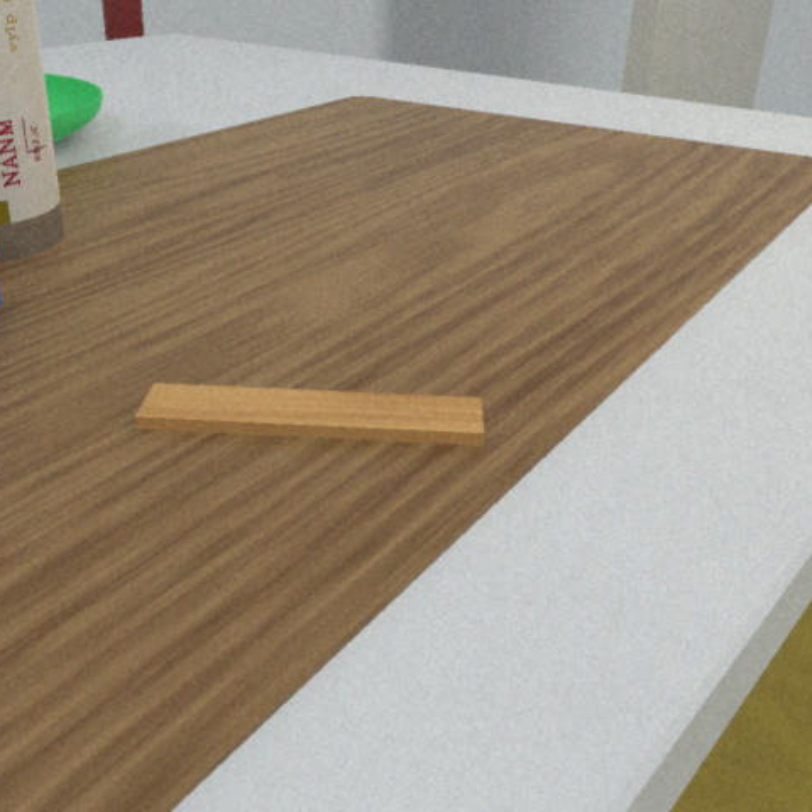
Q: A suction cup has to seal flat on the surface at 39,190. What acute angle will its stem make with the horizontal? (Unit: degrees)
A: Around 0°.
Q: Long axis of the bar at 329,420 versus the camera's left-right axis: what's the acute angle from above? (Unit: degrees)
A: Around 1°.
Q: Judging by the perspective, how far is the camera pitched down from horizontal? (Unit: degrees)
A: Around 28°.
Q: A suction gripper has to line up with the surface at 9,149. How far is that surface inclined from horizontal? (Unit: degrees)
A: Around 90°.
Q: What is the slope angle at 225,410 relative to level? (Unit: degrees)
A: Around 0°.
